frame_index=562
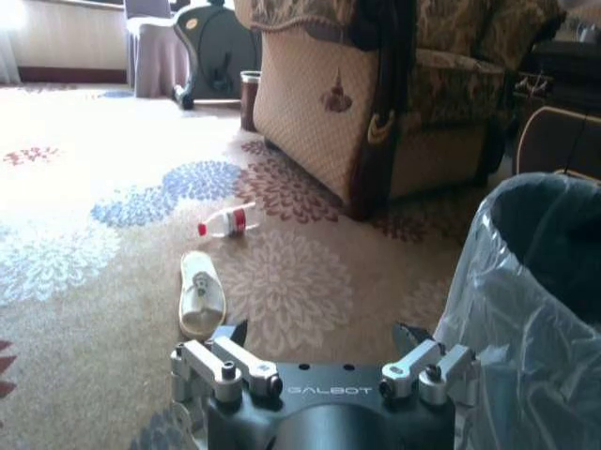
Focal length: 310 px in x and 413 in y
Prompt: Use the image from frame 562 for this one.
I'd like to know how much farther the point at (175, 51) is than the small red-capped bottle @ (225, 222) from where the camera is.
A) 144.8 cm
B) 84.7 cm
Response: A)

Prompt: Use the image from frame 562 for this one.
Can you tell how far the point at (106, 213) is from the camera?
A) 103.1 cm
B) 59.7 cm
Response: A)

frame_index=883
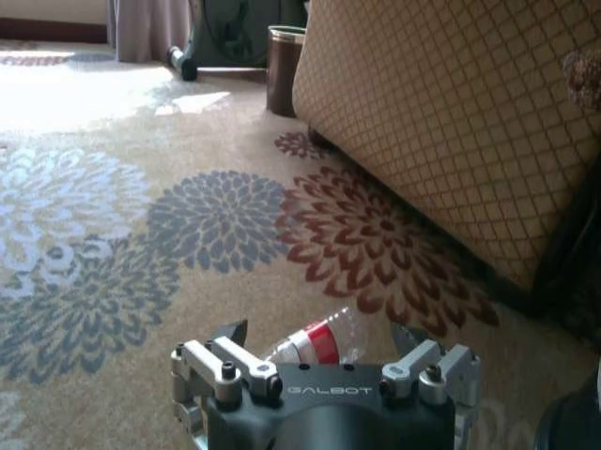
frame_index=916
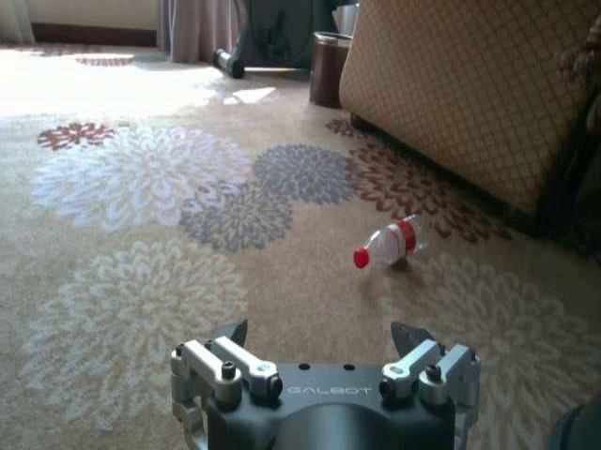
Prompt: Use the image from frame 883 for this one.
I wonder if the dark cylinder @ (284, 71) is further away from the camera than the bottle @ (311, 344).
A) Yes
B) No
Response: A)

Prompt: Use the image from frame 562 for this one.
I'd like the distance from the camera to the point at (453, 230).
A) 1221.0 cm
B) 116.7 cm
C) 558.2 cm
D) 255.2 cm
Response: B)

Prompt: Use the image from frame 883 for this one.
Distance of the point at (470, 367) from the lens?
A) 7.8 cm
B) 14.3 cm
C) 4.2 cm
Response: B)

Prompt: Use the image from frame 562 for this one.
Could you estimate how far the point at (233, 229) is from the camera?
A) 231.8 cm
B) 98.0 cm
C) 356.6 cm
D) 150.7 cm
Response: B)

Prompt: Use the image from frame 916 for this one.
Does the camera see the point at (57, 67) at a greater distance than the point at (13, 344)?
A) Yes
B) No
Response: A)

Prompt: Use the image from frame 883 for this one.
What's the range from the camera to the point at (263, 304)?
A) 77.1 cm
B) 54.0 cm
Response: B)

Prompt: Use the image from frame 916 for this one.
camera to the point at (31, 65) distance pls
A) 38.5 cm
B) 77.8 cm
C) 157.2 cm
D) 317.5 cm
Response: C)

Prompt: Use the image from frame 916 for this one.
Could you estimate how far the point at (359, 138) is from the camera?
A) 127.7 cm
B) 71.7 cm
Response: A)

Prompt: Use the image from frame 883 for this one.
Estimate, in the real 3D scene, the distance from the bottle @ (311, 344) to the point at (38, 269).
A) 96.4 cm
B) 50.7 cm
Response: B)

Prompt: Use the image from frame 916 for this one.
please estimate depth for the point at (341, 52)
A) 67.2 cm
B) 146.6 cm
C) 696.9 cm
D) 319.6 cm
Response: B)

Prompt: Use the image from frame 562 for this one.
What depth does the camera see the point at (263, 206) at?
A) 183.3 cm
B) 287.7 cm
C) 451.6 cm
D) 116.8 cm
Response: D)

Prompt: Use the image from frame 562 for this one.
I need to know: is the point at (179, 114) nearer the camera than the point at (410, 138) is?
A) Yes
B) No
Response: B)

